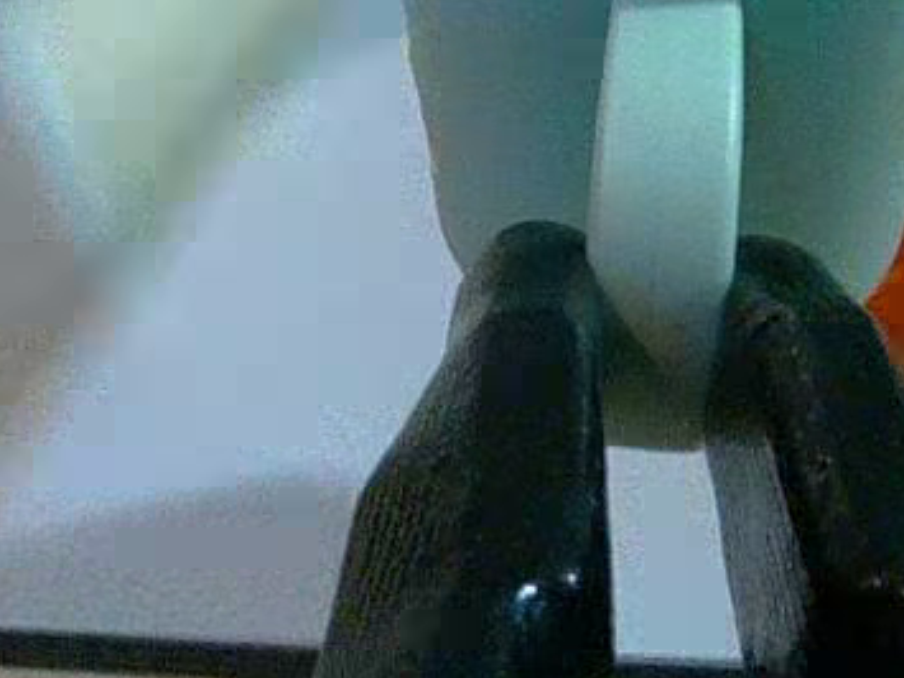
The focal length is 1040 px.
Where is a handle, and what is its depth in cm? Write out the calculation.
Position in the image: (660, 228)
Edge pixels: (592, 204), (737, 212)
Size in the image = √((737 - 592)² + (212 - 204)²) = 145 px
Real size ≈ 1.2 cm
Distance from the camera = focal length × real size / size in the image = 1040 × 1.2 / 145 = 8.6 cm
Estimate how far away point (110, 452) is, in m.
0.282
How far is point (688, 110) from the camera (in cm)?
8.6
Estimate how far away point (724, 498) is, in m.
0.083
